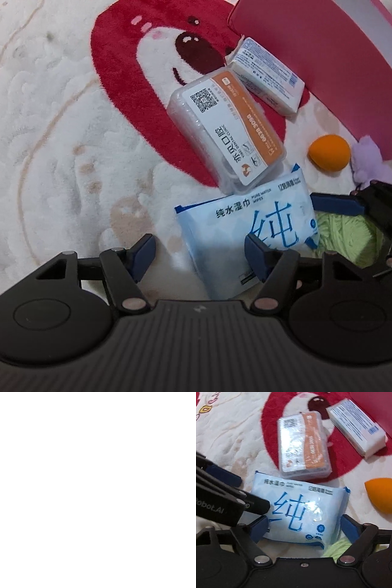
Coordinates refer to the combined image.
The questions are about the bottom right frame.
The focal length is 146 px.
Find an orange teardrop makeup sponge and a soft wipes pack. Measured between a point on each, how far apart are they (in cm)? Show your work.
Orange teardrop makeup sponge: at (386, 497), depth ≈ 14.0 cm
Soft wipes pack: at (302, 513), depth ≈ 14.4 cm
Offset across the image ≈ 9.2 cm
Depth offset = 14.4 - 14.0 = 0.4 cm
Total distance = √(offset across the image² + depth offset²) = √(9.2² + 0.4²) = 9.2 cm
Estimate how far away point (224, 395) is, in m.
0.255
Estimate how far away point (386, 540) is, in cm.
8.0
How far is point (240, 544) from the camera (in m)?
0.067
